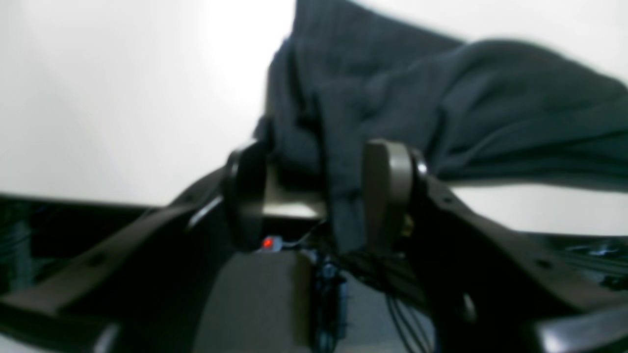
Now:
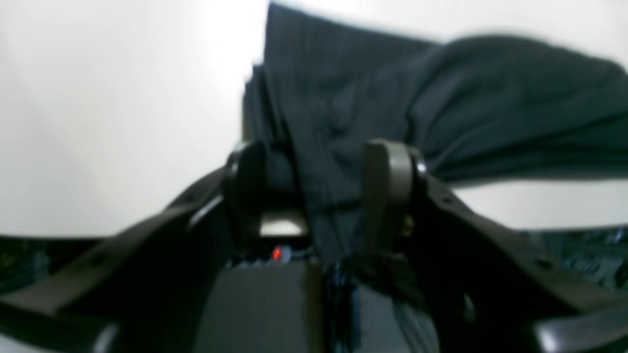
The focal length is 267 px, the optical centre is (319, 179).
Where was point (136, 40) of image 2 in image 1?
out of view
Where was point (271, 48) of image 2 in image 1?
[302, 24]
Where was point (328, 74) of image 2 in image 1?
[358, 59]
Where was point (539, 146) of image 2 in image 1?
[556, 153]
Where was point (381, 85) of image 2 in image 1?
[411, 76]
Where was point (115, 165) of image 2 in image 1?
[128, 135]
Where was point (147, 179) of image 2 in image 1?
[162, 153]
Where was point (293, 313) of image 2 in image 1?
[279, 303]
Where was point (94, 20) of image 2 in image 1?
out of view
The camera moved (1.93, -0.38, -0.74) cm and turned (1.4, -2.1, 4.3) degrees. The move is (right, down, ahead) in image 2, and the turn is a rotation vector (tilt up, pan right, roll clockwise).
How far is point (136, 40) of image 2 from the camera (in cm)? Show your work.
Same point in image 1: out of view, so can't triangulate
Estimated depth ≈ 15.4 cm
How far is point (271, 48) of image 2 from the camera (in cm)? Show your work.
Same point in image 1: (302, 24)
Lens distortion: small
Without the rotation = (302, 24) rotated by (-1.4, 2.1, -4.3) degrees = (301, 34)
Parallax in x = 301 - 271 = 30 px
Pixels from centre = 301 - 319 = -18 px
Depth = (focal length · move right - pixels from centre · move ahead) / parallax = (267 · 1.93 - (-18) · (-0.74)) / 30 = (515.31 - 13.32) / 30 = 501.99 / 30 = 16.7 cm
